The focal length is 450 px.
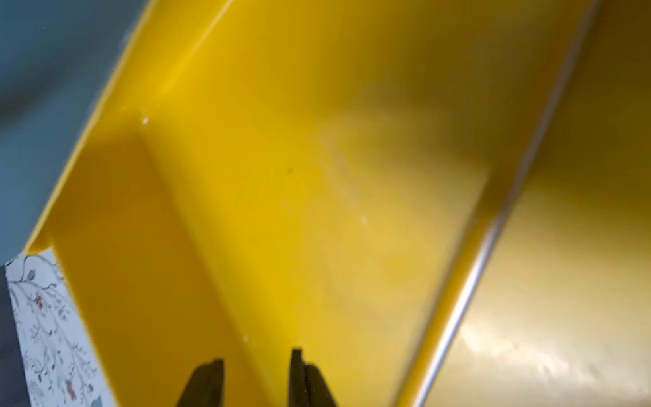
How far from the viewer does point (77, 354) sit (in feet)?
1.14

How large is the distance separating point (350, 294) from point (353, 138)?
0.05 metres

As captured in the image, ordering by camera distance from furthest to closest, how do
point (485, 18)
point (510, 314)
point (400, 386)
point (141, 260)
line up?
point (141, 260) → point (400, 386) → point (510, 314) → point (485, 18)

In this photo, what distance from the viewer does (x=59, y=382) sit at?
15.30 inches

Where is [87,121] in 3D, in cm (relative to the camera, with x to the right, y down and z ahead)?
(-5.4, -1.7, 9.3)

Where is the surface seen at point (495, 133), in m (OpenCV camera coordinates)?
(0.041, -0.017, 0.116)

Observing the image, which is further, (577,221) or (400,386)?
(400,386)

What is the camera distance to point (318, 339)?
171 millimetres

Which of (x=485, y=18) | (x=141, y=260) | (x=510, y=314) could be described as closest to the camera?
(x=485, y=18)

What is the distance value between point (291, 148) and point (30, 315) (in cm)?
38.4

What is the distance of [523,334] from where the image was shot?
130mm

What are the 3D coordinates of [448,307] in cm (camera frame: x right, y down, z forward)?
(3.4, 2.6, 13.9)

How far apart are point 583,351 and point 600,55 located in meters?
0.07

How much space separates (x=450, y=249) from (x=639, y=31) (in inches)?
2.52

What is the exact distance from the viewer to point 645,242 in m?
0.11

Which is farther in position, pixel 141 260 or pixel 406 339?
pixel 141 260

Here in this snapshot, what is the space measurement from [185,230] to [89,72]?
4.92 inches

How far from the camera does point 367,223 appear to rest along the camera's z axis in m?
0.14

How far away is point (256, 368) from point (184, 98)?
11.0 centimetres

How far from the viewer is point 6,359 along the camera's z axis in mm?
487

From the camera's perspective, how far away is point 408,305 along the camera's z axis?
0.15 meters

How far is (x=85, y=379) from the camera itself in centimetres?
34.7
